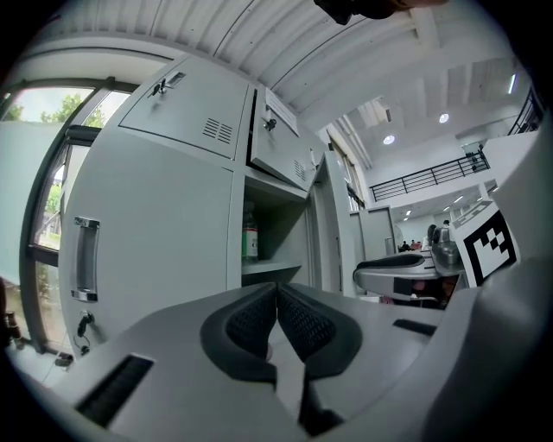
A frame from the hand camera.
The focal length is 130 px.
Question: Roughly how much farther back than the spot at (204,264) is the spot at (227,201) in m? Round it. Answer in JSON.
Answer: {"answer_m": 0.06}

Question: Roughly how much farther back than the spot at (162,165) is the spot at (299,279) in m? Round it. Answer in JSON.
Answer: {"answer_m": 0.27}

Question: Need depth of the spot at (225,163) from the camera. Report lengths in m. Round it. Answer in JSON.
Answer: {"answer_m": 0.26}

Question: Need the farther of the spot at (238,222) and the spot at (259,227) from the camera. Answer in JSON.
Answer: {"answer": "spot at (259,227)"}

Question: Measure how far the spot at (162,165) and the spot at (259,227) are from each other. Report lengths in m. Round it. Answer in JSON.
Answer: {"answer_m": 0.53}

